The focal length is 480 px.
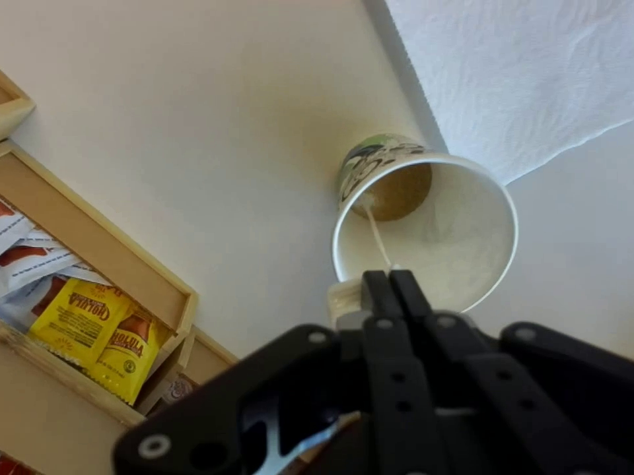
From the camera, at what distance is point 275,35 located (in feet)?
0.973

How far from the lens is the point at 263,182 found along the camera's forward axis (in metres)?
0.339

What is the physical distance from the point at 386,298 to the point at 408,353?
37mm

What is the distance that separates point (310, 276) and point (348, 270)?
0.130 meters

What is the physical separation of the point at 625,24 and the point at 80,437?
381mm

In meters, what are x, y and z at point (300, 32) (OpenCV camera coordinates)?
(-0.010, -0.125, 0.296)

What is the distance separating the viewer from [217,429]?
0.089 m

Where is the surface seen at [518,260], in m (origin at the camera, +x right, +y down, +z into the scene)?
(0.155, 0.018, 0.377)

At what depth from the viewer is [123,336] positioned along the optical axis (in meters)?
0.310

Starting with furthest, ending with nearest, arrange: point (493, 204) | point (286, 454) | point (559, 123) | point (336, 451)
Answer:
point (559, 123) > point (493, 204) > point (286, 454) > point (336, 451)

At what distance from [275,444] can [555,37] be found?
303 millimetres

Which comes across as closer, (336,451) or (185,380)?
(336,451)

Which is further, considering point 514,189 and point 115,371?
point 514,189

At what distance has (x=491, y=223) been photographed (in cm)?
25.1

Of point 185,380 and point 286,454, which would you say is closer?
point 286,454

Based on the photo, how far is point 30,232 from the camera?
28.9 centimetres

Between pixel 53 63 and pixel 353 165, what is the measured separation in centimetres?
19.9

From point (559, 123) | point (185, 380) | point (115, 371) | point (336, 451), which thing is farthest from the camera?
point (185, 380)

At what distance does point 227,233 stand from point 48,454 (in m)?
0.186

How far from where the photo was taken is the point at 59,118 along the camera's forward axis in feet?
1.036

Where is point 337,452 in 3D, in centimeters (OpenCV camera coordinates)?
(0.4, 3.9, 8.7)

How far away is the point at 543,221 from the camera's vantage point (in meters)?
0.363

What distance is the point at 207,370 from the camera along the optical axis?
0.376 m
